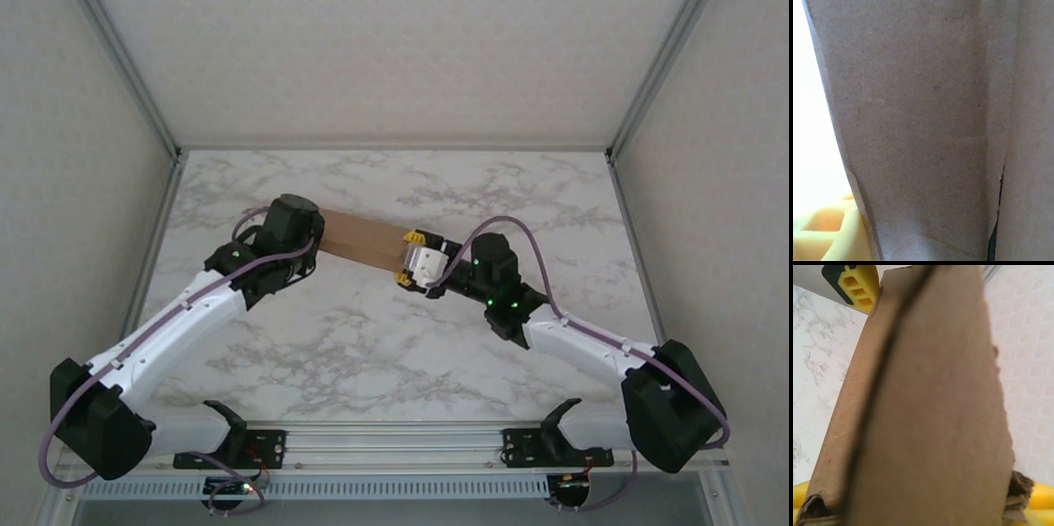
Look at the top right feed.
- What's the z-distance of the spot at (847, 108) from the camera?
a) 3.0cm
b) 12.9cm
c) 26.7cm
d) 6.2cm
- d
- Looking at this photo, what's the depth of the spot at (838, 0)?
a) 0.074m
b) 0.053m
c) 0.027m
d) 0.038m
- b
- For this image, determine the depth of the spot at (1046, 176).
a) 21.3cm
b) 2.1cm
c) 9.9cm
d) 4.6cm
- d
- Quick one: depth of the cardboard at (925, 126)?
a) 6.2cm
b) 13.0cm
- a
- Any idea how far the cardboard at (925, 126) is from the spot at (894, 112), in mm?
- 9mm.
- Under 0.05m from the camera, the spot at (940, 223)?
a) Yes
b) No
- b
